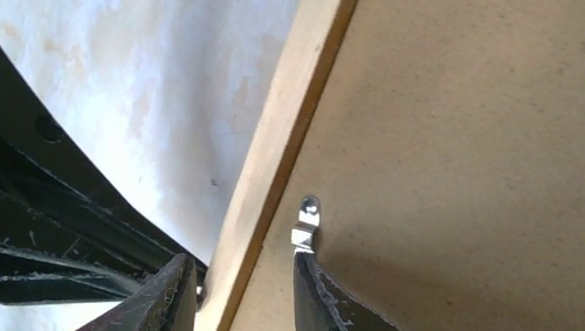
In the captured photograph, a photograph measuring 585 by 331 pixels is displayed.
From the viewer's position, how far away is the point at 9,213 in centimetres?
13.7

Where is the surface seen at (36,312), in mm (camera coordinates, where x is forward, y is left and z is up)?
(381, 203, -117)

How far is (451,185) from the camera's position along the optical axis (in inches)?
4.89

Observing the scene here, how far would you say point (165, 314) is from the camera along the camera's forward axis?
0.098m

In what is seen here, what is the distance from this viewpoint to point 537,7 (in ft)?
0.363

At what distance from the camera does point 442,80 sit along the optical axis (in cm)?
12.5

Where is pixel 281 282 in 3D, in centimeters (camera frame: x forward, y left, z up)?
(16.6, 0.4, -3.9)

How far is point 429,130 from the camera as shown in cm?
12.8

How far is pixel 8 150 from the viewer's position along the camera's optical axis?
5.71 inches

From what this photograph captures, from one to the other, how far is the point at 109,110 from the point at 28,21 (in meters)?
0.156

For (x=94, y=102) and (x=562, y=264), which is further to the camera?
(x=94, y=102)

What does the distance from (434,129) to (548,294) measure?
0.147 ft

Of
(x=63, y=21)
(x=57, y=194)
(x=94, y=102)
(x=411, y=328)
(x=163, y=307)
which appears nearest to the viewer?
(x=163, y=307)

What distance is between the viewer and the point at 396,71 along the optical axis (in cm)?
13.4

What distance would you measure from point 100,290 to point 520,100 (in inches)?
5.36

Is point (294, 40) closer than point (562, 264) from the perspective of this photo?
No

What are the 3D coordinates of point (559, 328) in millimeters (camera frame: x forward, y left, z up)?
(108, -56, -34)

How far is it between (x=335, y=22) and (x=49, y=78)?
27.5 centimetres

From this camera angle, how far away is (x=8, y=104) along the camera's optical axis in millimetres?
141

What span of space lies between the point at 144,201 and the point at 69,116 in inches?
4.33

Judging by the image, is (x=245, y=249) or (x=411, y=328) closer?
(x=411, y=328)

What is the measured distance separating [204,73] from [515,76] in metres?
0.136

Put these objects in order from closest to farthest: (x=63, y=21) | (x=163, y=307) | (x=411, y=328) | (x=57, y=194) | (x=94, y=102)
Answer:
(x=163, y=307), (x=411, y=328), (x=57, y=194), (x=94, y=102), (x=63, y=21)
